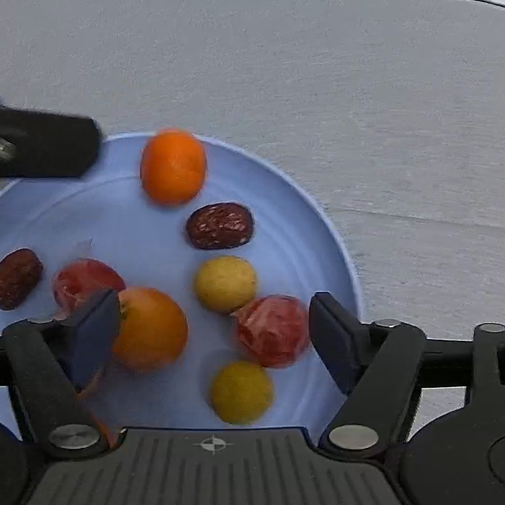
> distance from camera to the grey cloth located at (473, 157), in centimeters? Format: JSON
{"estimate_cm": 25.0}
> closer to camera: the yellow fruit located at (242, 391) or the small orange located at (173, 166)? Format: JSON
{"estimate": "yellow fruit"}
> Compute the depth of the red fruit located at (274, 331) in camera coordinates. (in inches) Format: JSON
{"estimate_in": 7.1}
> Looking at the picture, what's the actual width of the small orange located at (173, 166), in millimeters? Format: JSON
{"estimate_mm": 33}
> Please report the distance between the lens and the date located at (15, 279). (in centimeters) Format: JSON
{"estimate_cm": 21.4}
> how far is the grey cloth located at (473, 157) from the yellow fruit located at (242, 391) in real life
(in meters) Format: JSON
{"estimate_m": 0.188}
